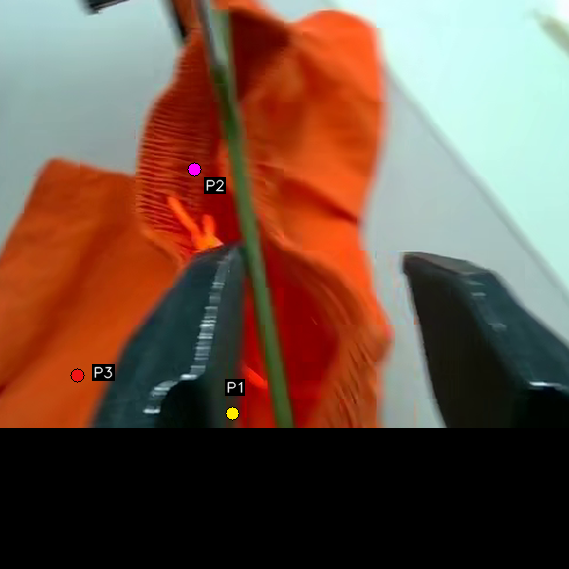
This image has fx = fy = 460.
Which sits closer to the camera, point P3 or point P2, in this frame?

point P2

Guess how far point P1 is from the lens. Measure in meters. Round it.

~0.07 m

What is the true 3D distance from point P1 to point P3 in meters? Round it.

~0.17 m

